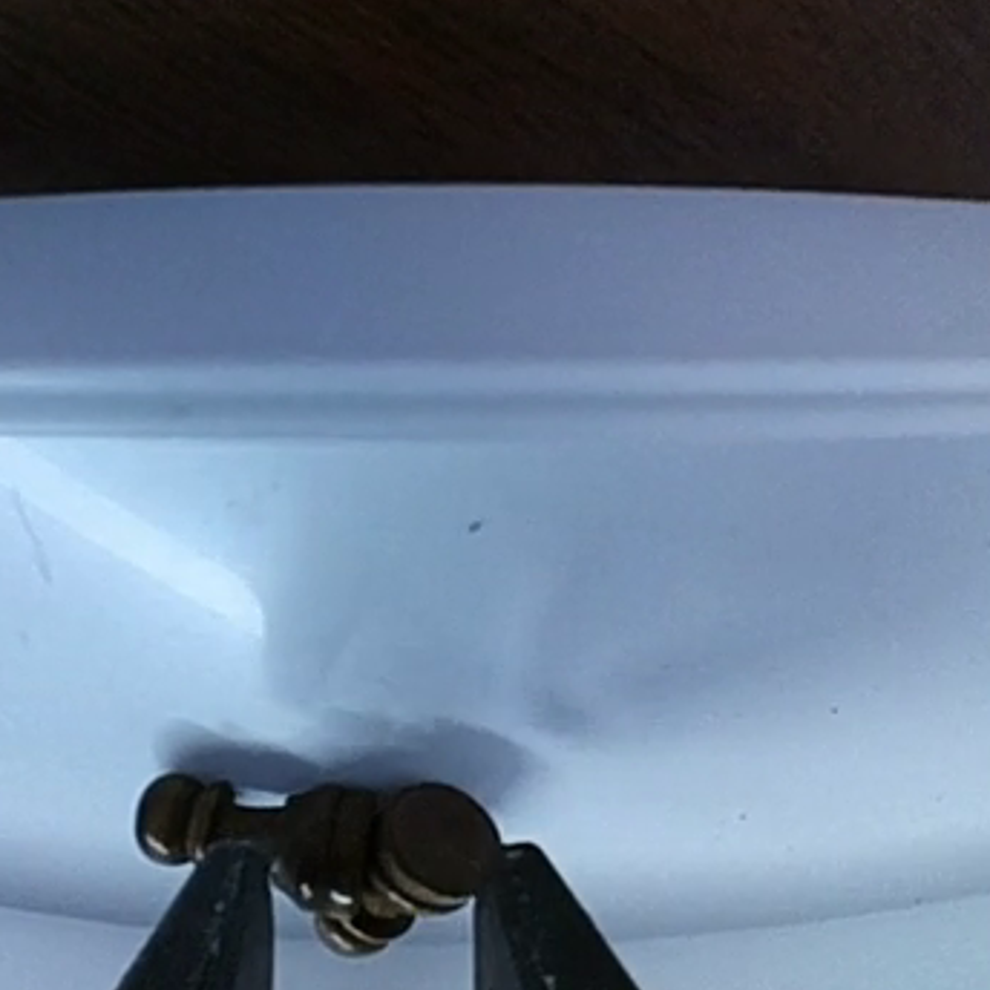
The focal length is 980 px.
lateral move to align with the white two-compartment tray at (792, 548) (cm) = right 4.4
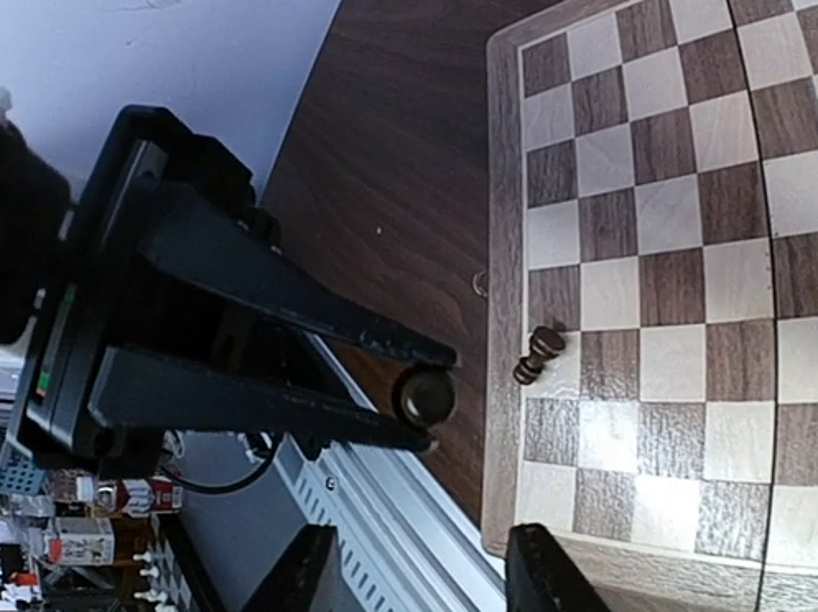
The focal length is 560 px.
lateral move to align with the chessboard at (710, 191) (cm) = right 11.7
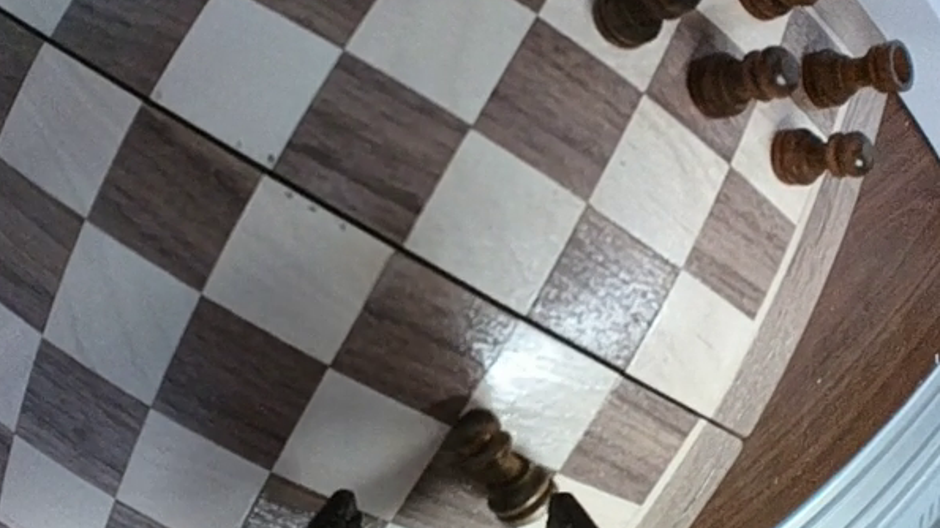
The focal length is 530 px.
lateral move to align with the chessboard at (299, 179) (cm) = left 3.1
